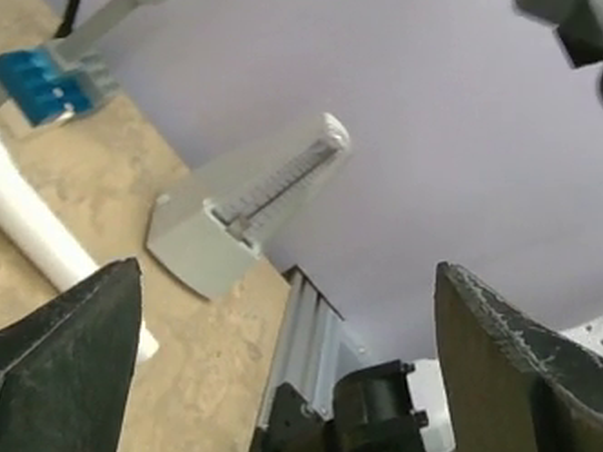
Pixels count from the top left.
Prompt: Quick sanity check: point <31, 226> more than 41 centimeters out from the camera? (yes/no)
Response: yes

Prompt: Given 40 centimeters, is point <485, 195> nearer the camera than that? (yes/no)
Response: no

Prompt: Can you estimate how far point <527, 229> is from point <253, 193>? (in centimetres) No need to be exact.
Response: 36 centimeters

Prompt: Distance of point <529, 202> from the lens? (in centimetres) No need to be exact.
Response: 81 centimeters

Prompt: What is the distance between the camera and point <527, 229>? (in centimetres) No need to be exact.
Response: 83 centimeters

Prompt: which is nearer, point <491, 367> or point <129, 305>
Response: point <491, 367>

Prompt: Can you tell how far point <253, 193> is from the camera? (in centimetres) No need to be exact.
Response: 66 centimeters

